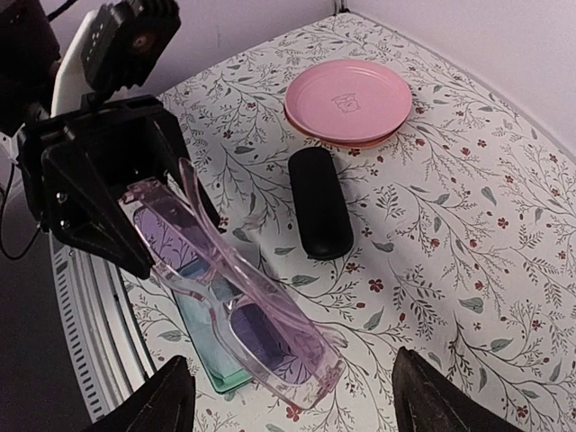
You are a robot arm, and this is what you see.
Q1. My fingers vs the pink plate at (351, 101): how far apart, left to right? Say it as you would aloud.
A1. ten centimetres right

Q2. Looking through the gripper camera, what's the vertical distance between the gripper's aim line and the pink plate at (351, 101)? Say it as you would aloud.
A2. five centimetres up

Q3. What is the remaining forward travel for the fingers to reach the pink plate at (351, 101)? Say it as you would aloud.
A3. forty-three centimetres

